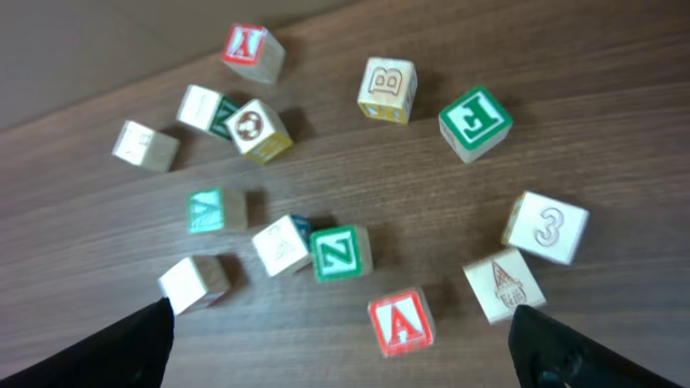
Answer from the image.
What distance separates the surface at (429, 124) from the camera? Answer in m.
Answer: I'd say 0.237 m.
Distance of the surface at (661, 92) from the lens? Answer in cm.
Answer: The surface at (661, 92) sits about 19.9 cm away.
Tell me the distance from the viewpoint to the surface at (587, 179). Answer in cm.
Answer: Somewhere near 20.4 cm.
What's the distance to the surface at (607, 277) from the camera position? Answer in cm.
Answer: The camera is 19.4 cm from the surface at (607, 277).
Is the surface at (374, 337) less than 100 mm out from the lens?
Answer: nope
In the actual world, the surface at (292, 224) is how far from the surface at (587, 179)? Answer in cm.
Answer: I'd say 17.9 cm.
